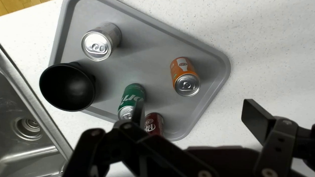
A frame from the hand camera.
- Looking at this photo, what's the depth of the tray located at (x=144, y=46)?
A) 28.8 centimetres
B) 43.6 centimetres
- B) 43.6 centimetres
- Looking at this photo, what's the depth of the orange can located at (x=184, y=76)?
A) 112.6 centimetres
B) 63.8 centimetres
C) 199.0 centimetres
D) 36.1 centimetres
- D) 36.1 centimetres
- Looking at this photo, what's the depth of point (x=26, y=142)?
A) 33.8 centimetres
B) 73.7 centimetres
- B) 73.7 centimetres
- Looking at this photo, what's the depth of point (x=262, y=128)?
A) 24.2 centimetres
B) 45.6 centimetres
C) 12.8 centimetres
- C) 12.8 centimetres
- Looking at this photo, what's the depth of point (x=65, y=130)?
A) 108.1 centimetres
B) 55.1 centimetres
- B) 55.1 centimetres
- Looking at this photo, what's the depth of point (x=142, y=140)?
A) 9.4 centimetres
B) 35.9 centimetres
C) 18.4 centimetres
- A) 9.4 centimetres
